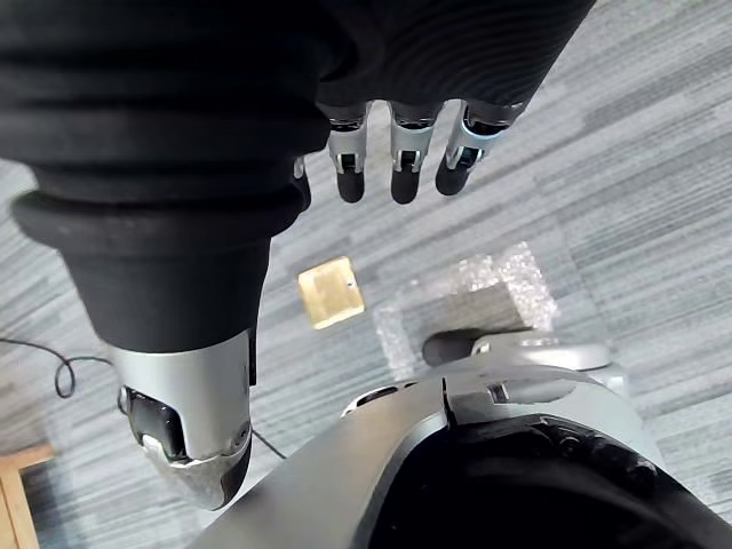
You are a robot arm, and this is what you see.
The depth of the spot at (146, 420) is 7.2 centimeters.
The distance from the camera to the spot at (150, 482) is 75.5 centimeters.
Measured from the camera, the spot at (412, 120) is 11.7 centimeters away.
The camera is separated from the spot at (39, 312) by 90.5 centimeters.
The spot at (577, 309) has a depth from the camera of 54.9 centimeters.
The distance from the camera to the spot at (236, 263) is 6.2 centimeters.
